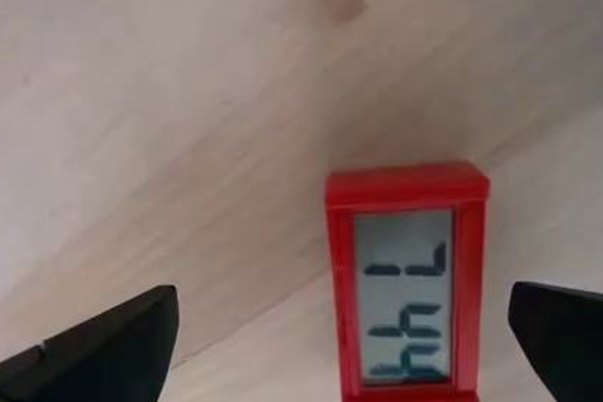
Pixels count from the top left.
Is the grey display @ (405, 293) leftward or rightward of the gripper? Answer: Right.
